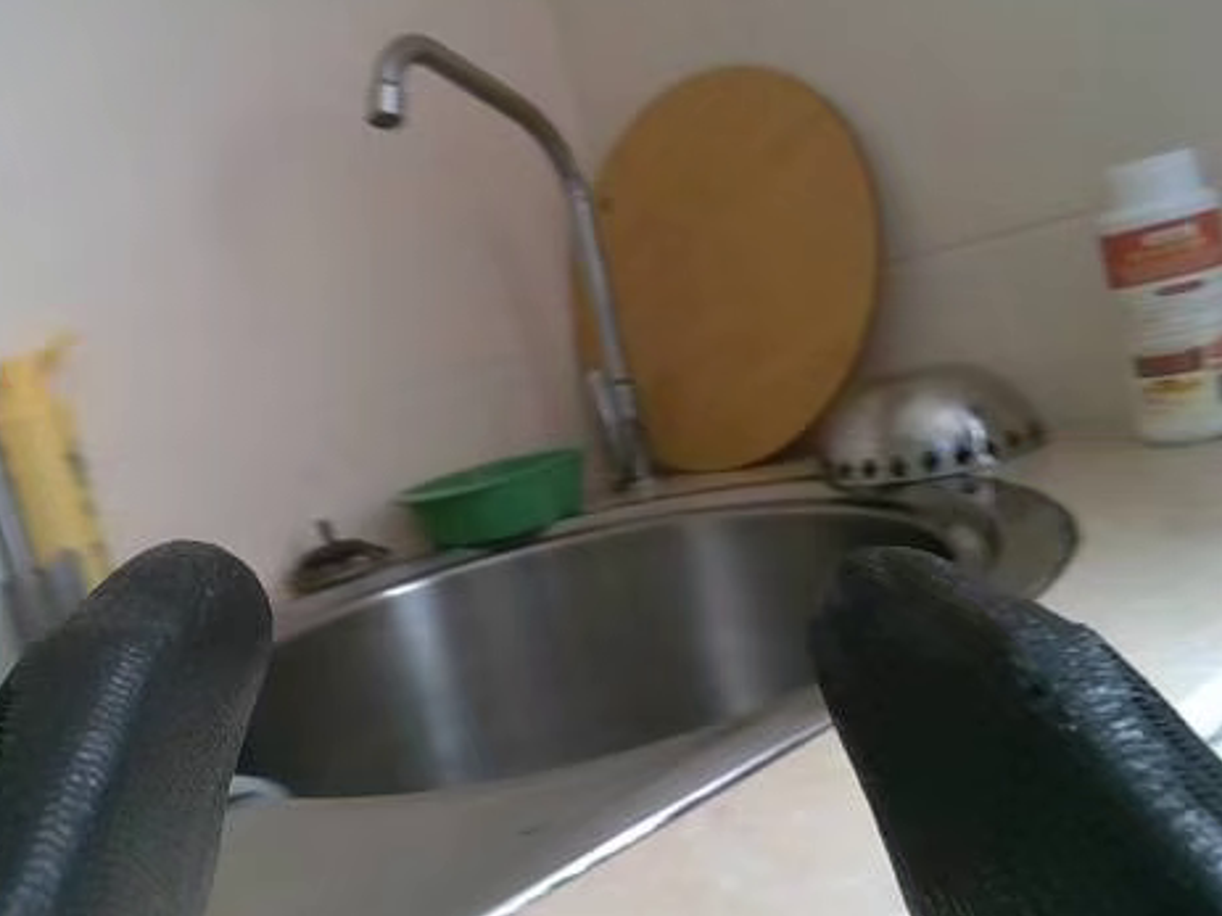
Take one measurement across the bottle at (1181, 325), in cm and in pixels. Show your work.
Physical size ≈ 13.0 cm
Opposite edges: (1148, 158), (1204, 438)
Apparent size = sqrt((1204 - 1148)^2 + (438 - 158)^2) = 286 px
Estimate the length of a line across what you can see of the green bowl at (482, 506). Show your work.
Physical size ≈ 11.5 cm
Opposite edges: (421, 522), (582, 481)
Apparent size = sqrt((582 - 421)^2 + (522 - 481)^2) = 166 px
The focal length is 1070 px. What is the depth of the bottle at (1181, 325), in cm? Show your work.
Depth = focal length * physical size / apparent size = 1070 * 13.0 / 286 = 48.6 cm
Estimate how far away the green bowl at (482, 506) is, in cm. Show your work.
Depth = focal length * physical size / apparent size = 1070 * 11.5 / 166 = 74.1 cm
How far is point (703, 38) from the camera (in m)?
0.76
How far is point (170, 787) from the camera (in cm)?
7.5
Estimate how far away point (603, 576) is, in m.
0.68
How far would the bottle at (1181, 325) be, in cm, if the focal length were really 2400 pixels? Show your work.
Depth = focal length * physical size / apparent size = 2400 * 13.0 / 286 = 109.1 cm
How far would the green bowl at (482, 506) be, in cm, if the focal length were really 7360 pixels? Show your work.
Depth = focal length * physical size / apparent size = 7360 * 11.5 / 166 = 509.9 cm
